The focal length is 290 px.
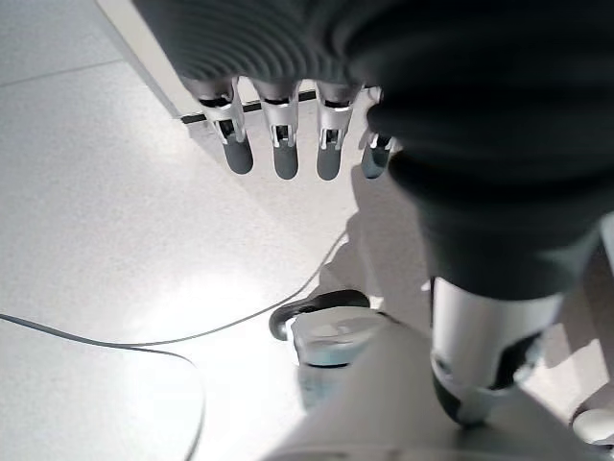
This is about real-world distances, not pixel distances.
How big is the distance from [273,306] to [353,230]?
0.227 m

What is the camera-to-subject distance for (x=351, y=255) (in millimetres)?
602

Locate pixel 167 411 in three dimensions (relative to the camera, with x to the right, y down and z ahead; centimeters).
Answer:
(-25.6, 29.6, 56.5)

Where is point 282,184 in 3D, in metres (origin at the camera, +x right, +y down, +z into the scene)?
(-0.041, -0.149, 0.610)

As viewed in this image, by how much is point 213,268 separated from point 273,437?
344 mm

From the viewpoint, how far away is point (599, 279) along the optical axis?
0.586 m

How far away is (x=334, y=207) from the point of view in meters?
0.609

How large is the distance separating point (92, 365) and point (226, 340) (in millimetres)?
258

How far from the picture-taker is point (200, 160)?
23.90 inches

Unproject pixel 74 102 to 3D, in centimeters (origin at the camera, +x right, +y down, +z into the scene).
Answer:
(-46.9, -31.7, 61.0)

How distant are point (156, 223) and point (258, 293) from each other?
24.6 centimetres

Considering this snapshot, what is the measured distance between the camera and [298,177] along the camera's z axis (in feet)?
2.012

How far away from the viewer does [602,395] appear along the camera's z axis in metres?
0.585

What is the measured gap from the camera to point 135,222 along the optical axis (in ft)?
1.921

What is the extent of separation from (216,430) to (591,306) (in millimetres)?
775

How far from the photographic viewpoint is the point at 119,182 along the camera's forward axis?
1.947 feet

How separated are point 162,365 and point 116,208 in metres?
0.320

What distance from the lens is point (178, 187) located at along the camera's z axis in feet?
1.960
